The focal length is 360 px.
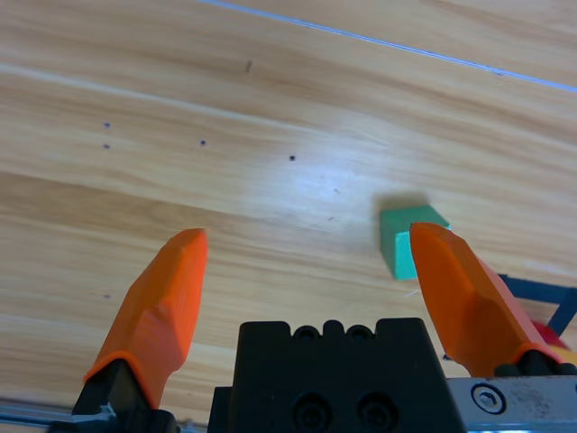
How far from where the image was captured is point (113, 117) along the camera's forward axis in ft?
0.836

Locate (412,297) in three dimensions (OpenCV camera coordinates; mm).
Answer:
(113, 71, 320)

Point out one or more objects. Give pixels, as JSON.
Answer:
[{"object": "green cube", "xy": [405, 242]}]

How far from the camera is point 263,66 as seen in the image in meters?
0.243

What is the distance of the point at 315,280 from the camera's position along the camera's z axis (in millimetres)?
313

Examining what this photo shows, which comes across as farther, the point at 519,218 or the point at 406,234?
the point at 519,218

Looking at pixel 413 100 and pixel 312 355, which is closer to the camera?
pixel 312 355

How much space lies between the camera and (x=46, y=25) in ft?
0.760

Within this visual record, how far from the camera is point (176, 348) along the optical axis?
10.6cm

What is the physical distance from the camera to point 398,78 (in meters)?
0.247

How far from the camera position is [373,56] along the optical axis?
24.1 cm

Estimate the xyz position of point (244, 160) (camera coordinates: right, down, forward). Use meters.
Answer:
(-0.032, -0.045, 0.269)

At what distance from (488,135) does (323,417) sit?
0.264m

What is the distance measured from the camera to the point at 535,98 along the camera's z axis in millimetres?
253

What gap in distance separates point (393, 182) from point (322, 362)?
0.225 m

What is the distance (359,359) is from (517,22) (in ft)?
0.868

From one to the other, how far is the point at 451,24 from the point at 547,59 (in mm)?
74

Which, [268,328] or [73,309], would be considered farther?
[73,309]
